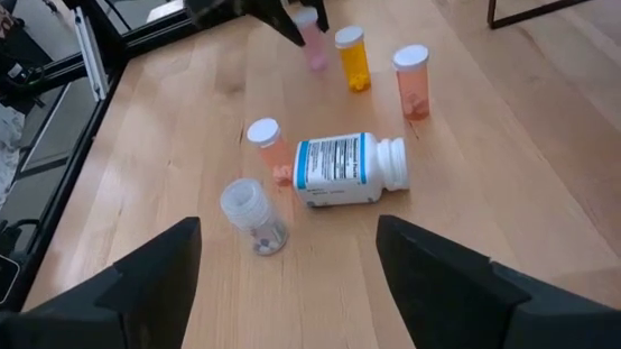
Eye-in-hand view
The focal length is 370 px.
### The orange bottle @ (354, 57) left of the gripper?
no

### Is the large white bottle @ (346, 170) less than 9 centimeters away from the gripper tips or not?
no

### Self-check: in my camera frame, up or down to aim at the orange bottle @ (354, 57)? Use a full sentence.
For the fingers to point right at the orange bottle @ (354, 57), the wrist-cam view says move up.

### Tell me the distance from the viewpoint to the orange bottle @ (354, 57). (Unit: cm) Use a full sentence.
The range from the camera to the orange bottle @ (354, 57) is 34.2 centimeters.

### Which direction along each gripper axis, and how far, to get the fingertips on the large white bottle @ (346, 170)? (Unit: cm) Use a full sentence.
Measured from the fingertips in the gripper's frame, the large white bottle @ (346, 170) lies 5.2 centimeters right, 3.6 centimeters down and 15.4 centimeters forward.

